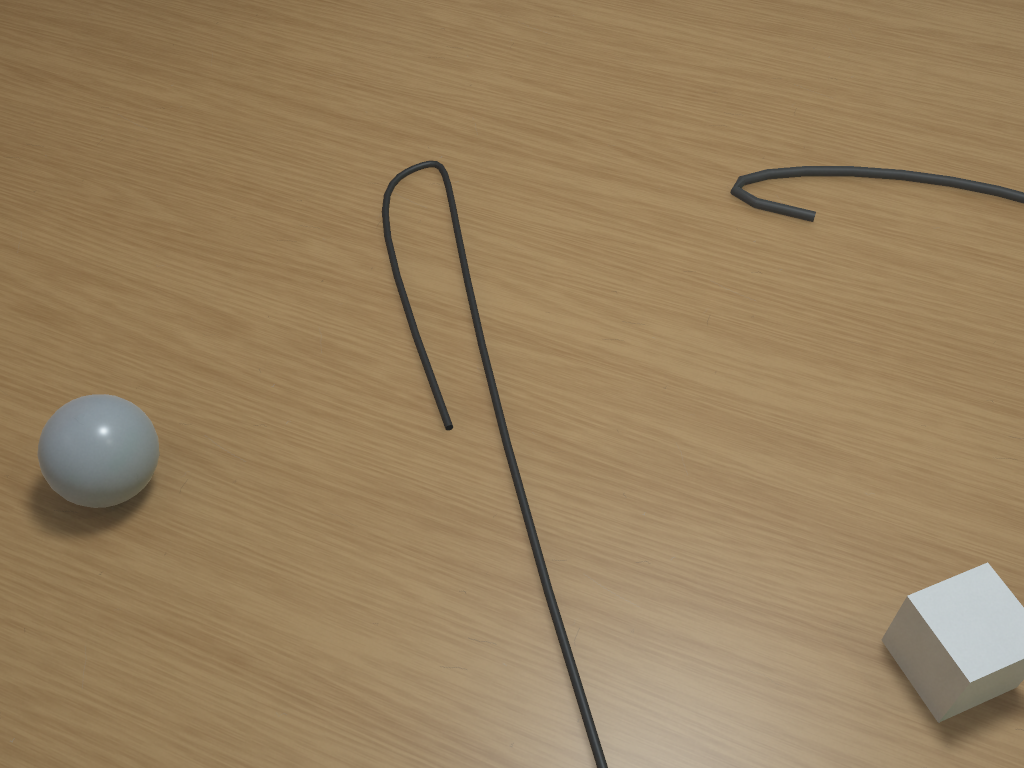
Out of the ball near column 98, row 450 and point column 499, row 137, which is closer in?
the ball near column 98, row 450

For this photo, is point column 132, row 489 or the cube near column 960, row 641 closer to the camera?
the cube near column 960, row 641

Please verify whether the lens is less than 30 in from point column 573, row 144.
yes

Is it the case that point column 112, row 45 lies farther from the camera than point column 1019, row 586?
yes

